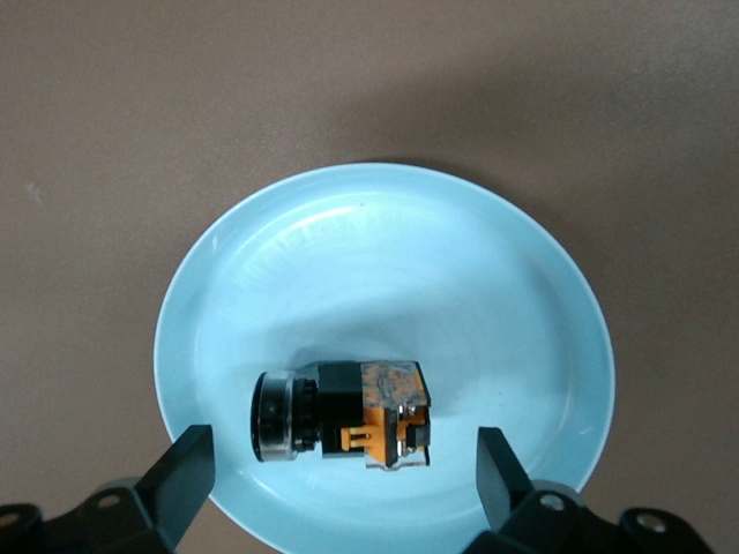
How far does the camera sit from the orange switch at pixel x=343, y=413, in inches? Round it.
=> 6 inches
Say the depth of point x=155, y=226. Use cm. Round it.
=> 19 centimetres
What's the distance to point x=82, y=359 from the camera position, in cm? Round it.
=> 21 centimetres
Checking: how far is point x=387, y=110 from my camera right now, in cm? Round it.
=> 17 centimetres
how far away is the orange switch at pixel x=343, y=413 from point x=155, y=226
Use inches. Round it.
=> 4 inches
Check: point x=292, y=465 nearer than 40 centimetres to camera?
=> yes
